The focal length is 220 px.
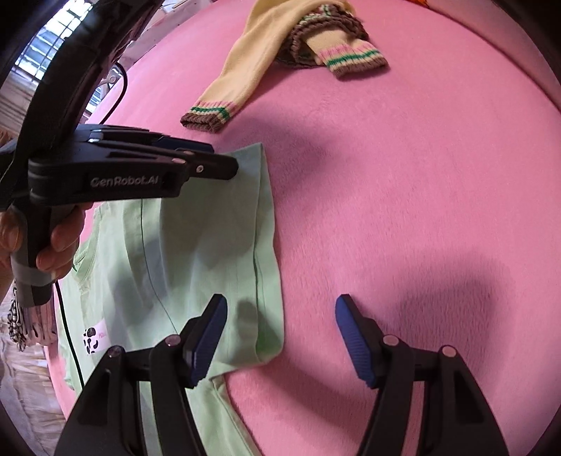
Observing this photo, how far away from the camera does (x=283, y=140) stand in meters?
0.142

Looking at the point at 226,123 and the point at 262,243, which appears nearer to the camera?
the point at 262,243

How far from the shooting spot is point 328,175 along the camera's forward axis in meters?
0.125

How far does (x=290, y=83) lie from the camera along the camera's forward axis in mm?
158

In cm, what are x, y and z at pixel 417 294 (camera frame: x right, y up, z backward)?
(7.1, -2.8, -9.3)

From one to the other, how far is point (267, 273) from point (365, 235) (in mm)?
59

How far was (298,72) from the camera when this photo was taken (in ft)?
0.524

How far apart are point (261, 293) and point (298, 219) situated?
0.048 meters

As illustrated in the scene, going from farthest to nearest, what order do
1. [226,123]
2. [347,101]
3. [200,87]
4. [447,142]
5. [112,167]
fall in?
[200,87] > [226,123] > [347,101] > [447,142] > [112,167]

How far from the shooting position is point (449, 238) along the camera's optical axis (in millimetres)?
93

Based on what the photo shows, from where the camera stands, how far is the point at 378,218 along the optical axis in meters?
0.109

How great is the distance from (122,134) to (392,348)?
0.235 m

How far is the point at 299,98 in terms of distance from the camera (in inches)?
5.87

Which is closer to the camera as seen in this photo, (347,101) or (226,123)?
(347,101)

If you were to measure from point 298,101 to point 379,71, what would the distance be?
0.280ft

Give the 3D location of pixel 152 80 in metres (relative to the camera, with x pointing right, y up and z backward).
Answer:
(-0.280, 0.343, -0.302)

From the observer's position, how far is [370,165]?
117mm

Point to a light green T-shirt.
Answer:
[196,253]
